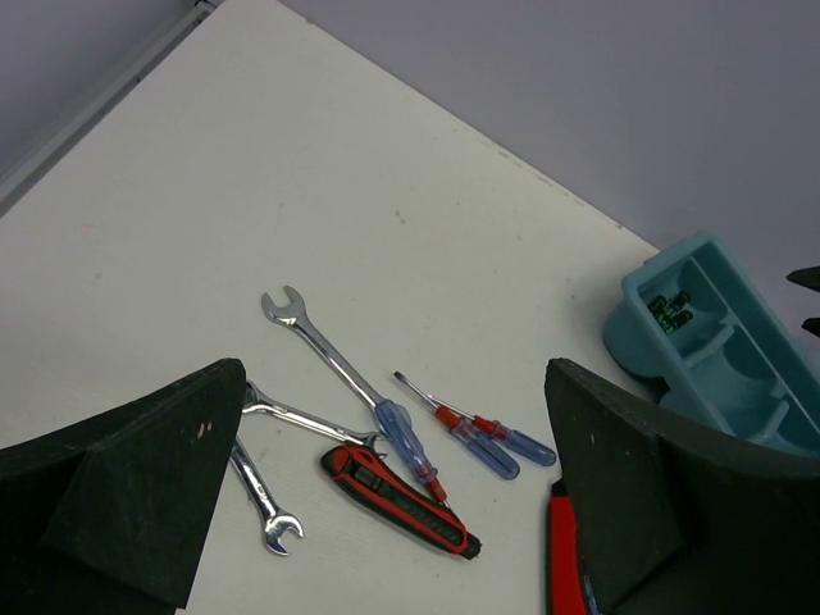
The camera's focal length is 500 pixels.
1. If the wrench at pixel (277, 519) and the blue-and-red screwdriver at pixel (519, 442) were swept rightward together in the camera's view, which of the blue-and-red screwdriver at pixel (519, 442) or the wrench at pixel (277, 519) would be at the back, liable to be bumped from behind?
the wrench
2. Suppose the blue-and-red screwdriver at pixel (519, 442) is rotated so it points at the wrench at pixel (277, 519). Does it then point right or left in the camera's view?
left
